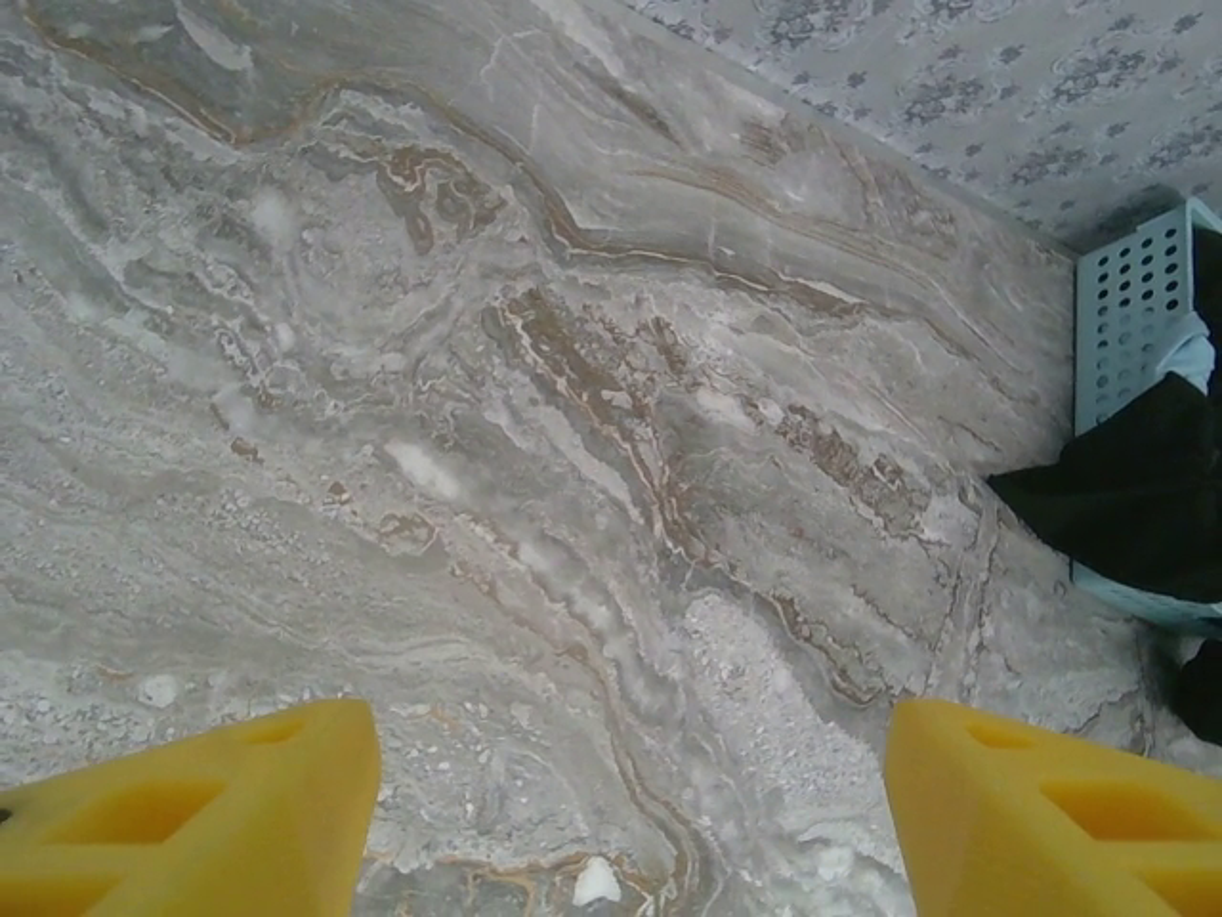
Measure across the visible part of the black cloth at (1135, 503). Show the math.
Actual size ≈ 12.0 cm
Opposite edges: (1093, 430), (1190, 599)
Size in pixels = √((1190 − 1093)² + (599 − 430)²) = 195 px
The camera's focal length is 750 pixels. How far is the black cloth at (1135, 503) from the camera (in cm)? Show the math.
Distance = focal length × actual size ÷ size in pixels = 750 × 12.0 ÷ 195 = 46.2 cm
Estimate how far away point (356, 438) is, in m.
0.281
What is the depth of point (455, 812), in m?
0.274
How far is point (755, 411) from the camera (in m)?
0.387
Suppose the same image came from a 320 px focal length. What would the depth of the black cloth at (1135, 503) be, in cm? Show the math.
Distance = focal length × actual size ÷ size in pixels = 320 × 12.0 ÷ 195 = 19.7 cm
